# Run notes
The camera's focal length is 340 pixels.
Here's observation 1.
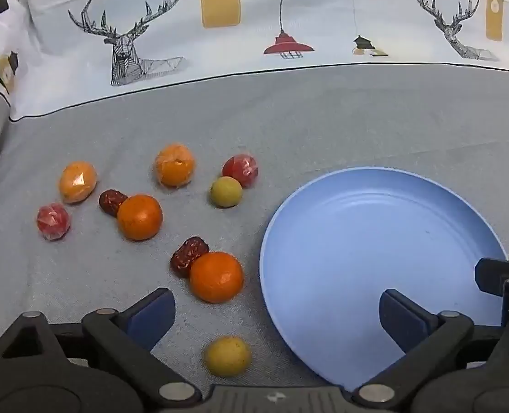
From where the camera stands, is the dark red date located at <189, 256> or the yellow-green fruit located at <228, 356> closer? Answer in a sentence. In the depth comparison of the dark red date located at <189, 256> and the yellow-green fruit located at <228, 356>, the closer one is the yellow-green fruit.
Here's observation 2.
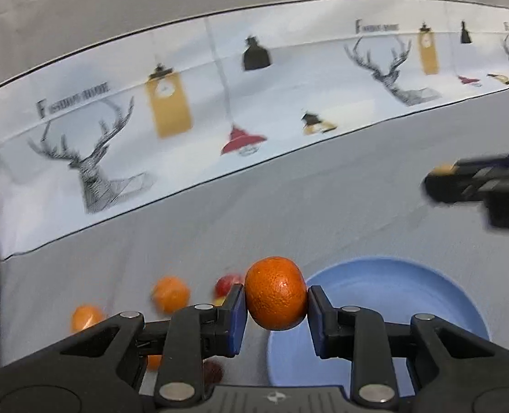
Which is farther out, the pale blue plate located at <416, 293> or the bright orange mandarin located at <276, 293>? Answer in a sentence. Seen from the camera, of the pale blue plate located at <416, 293> and the bright orange mandarin located at <276, 293> the further one is the pale blue plate.
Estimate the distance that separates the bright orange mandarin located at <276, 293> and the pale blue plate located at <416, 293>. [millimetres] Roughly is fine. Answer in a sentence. The real-world distance between the bright orange mandarin located at <276, 293> and the pale blue plate located at <416, 293> is approximately 228 mm.
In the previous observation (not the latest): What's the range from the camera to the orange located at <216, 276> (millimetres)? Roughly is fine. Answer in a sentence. The distance from the camera to the orange located at <216, 276> comes out to 225 mm.
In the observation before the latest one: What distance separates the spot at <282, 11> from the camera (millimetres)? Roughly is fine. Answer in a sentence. The distance between the lens and the spot at <282, 11> is 489 mm.
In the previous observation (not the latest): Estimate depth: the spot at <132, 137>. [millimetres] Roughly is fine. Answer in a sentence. The photo places the spot at <132, 137> at a depth of 360 mm.
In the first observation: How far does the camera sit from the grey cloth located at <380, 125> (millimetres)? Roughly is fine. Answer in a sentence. In camera coordinates, the grey cloth located at <380, 125> has a depth of 368 mm.
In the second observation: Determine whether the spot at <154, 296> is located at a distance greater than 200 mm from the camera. yes
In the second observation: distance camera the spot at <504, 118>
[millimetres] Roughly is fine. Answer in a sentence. From the lens, the spot at <504, 118> is about 555 mm away.
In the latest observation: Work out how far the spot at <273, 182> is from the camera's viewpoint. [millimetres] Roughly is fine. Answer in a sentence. The camera sees the spot at <273, 182> at a depth of 477 mm.
